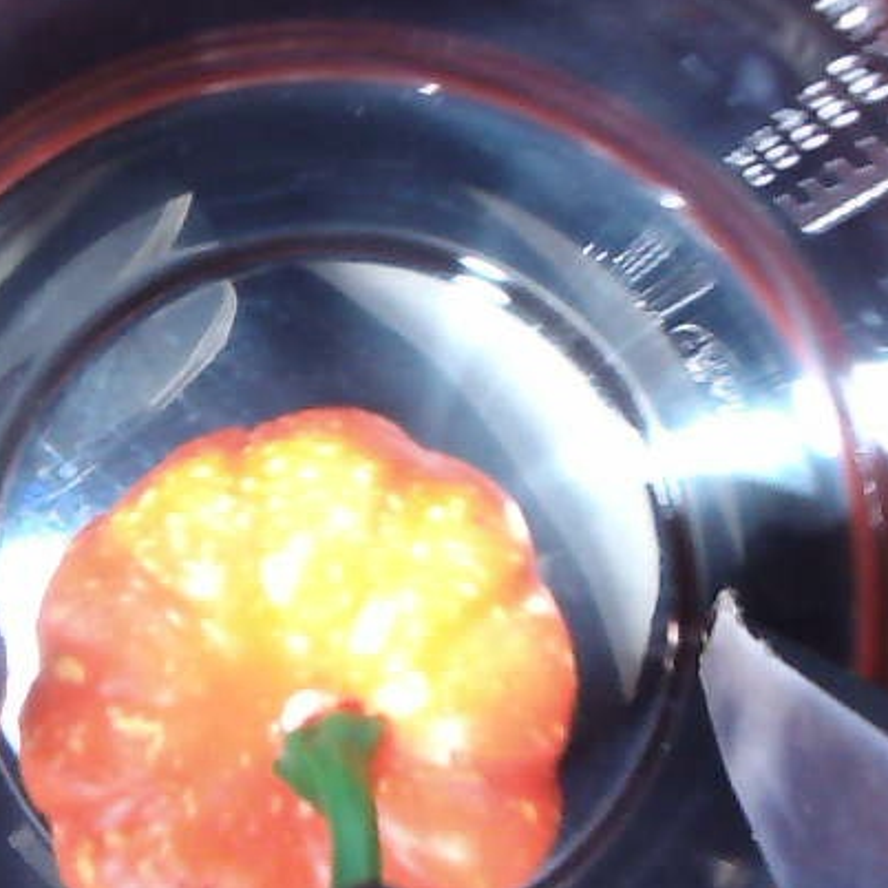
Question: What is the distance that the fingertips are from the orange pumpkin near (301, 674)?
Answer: 2.3 centimetres

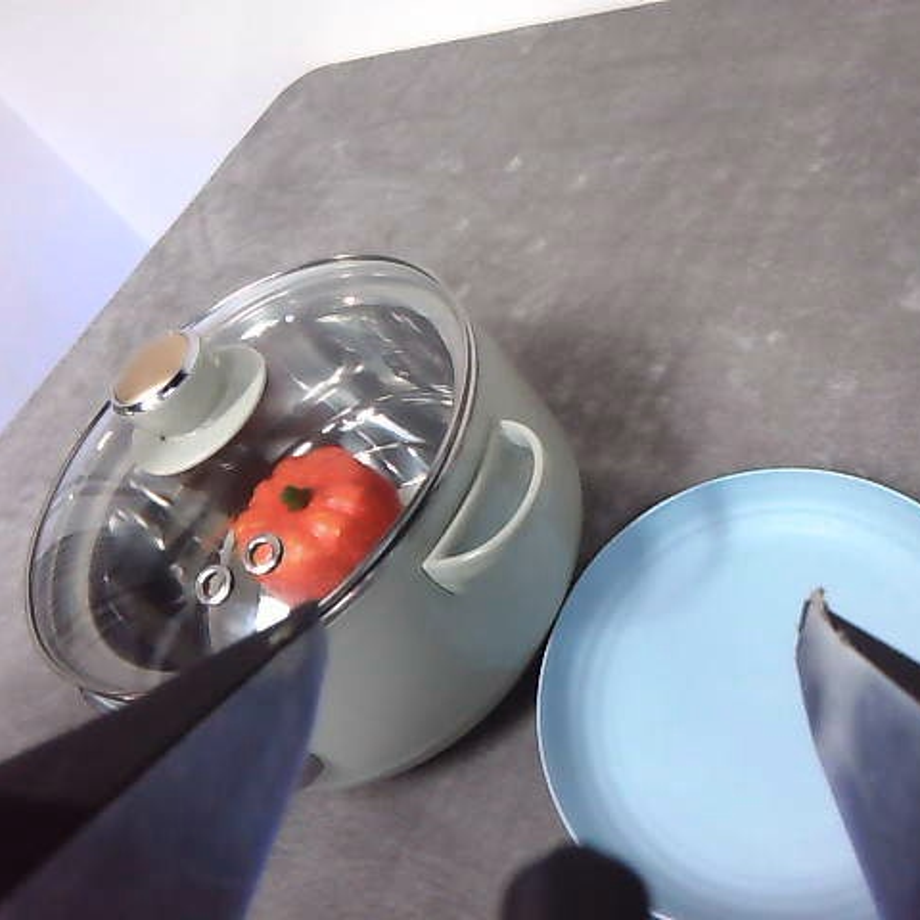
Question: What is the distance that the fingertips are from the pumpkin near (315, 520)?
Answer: 28.6 centimetres

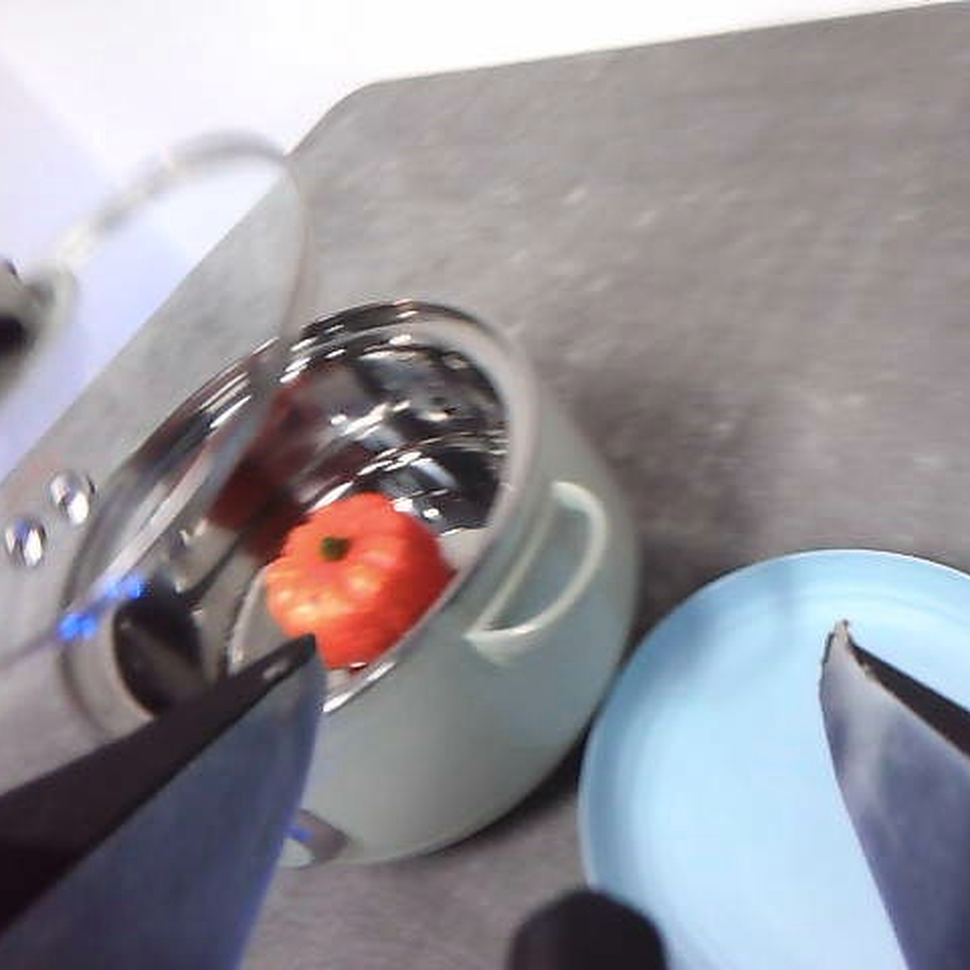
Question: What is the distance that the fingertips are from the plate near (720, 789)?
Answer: 4.9 centimetres

